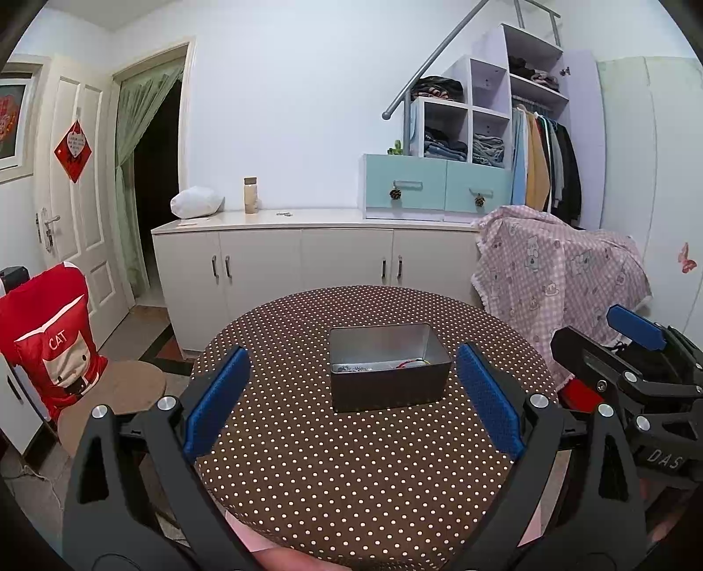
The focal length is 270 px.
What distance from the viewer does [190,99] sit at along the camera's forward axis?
122.3 centimetres

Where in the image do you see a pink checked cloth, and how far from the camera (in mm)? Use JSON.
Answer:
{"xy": [567, 281], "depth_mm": 705}

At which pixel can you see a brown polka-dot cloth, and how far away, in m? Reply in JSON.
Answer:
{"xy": [352, 466], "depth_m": 0.223}

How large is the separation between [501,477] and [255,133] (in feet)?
5.540

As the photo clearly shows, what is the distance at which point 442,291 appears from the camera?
3.964 ft

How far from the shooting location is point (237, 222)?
1.119 m

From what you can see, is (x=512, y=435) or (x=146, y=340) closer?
(x=512, y=435)

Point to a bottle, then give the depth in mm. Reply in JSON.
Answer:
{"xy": [251, 196], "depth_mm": 1341}

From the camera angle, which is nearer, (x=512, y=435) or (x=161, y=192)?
(x=512, y=435)

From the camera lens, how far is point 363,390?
28.5 centimetres

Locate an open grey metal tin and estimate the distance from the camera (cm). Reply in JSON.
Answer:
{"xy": [389, 374], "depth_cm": 28.0}

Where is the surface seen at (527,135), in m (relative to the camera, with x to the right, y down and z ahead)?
(0.850, -0.668, 1.002)

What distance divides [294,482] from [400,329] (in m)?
0.242

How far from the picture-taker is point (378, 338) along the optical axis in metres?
0.370

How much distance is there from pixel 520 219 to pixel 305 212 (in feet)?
3.419

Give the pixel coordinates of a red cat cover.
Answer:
[48, 343]

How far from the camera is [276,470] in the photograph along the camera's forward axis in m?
0.211

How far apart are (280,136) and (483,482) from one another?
161.7 cm

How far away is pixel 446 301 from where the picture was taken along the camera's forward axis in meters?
0.582

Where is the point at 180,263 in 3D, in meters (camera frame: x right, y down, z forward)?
(-0.814, -0.039, 1.096)

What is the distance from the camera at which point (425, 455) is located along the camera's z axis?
23.4 cm

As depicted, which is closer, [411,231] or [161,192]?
[411,231]
